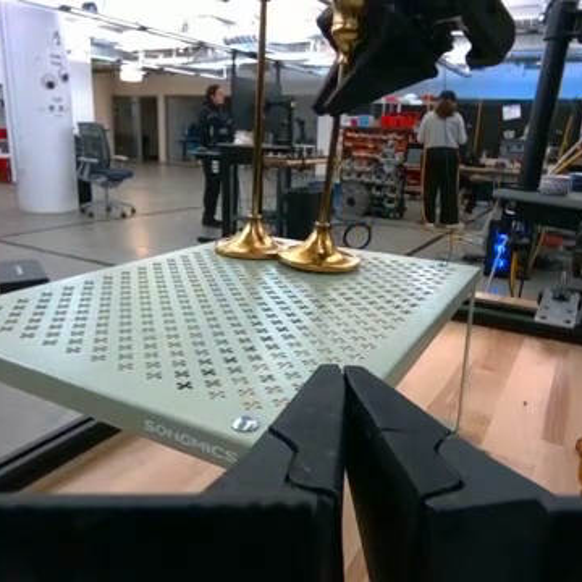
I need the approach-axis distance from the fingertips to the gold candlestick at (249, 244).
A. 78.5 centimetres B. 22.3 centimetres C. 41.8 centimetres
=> C
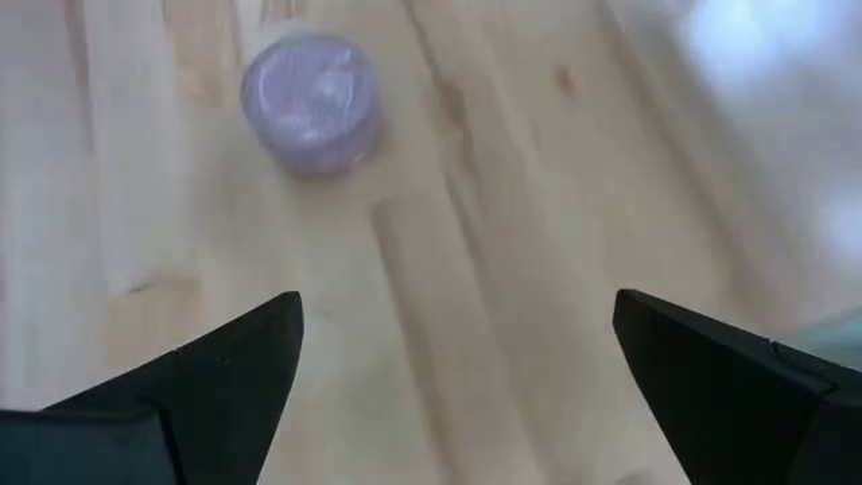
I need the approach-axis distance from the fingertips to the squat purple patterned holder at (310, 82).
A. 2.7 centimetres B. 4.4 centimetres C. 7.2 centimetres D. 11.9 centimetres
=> D
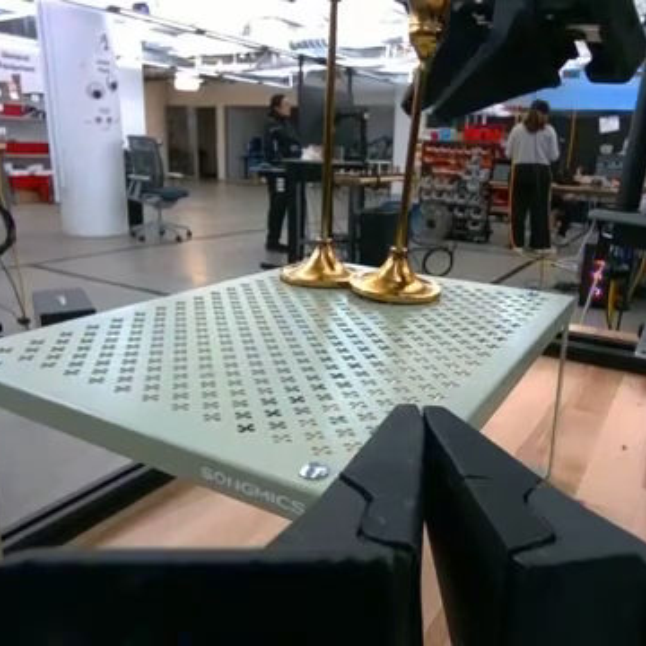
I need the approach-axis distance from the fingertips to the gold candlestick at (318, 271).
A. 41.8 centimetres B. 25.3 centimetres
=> A
